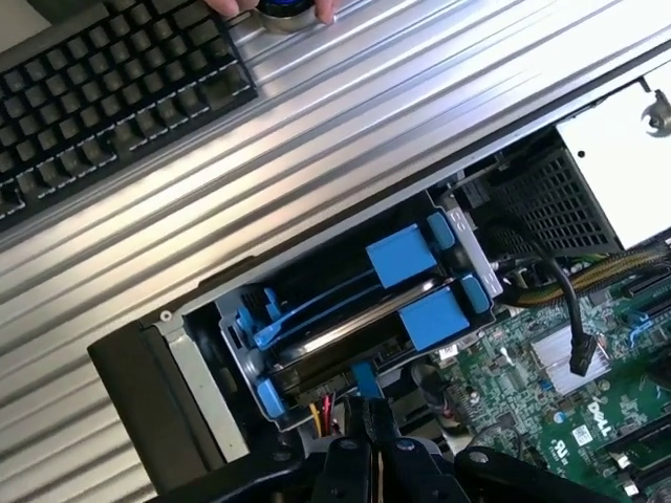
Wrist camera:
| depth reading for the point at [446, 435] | 33.3 centimeters |
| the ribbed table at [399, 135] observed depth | 35.5 centimeters |
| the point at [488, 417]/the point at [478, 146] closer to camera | the point at [478, 146] |
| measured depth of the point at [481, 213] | 29.5 centimeters |
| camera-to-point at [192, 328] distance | 18.3 centimeters |
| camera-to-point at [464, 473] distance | 9.7 centimeters |
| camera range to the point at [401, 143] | 35.5 centimeters |
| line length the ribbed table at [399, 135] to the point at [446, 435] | 25.3 centimeters |
